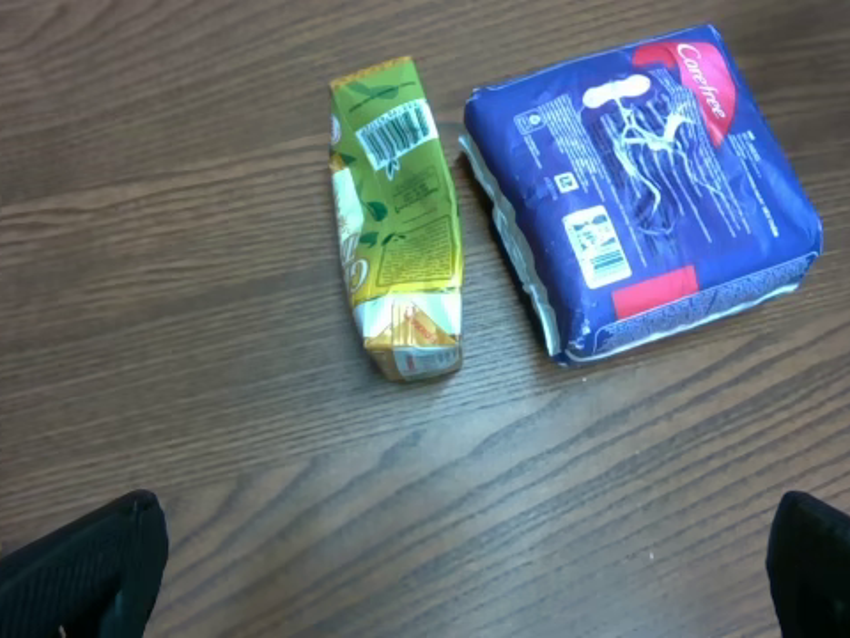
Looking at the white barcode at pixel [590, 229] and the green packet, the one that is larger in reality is the green packet.
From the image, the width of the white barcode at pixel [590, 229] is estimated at 0.7 inches.
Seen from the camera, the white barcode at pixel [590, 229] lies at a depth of 9.3 inches.
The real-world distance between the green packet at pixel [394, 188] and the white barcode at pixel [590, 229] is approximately 3.3 inches.
